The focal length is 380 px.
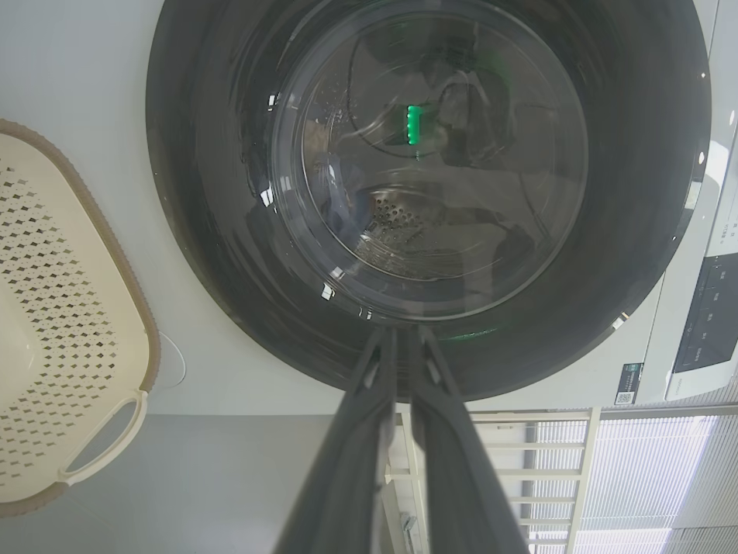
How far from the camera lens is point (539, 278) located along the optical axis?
37.7cm

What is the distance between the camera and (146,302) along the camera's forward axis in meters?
0.46

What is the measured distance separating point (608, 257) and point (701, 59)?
0.17 meters

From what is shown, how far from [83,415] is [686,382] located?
0.69m

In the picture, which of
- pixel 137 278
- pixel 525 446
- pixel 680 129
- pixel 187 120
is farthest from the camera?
pixel 525 446

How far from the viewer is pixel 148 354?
1.506 feet

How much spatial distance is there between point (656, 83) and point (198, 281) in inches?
19.17

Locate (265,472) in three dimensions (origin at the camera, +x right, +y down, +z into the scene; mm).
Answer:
(-260, 497, 965)

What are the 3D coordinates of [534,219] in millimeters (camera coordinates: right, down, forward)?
(167, -58, 366)

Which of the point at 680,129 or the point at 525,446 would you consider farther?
the point at 525,446

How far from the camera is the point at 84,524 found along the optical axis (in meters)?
0.50

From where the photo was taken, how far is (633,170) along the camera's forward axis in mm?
307

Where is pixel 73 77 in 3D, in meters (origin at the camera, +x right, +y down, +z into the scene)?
(-0.276, -0.187, 0.381)

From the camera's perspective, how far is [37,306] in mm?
455

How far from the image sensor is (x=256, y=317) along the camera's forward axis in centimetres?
41.6

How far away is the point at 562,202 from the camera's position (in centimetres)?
35.1

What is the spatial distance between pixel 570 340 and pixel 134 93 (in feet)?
1.61

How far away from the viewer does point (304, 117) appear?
1.246 ft

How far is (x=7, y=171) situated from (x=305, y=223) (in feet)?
0.90

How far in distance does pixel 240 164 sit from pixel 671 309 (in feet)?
1.54

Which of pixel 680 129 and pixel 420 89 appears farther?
pixel 420 89

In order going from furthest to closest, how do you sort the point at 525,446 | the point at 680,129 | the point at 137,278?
the point at 525,446 → the point at 137,278 → the point at 680,129

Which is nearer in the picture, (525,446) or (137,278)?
(137,278)
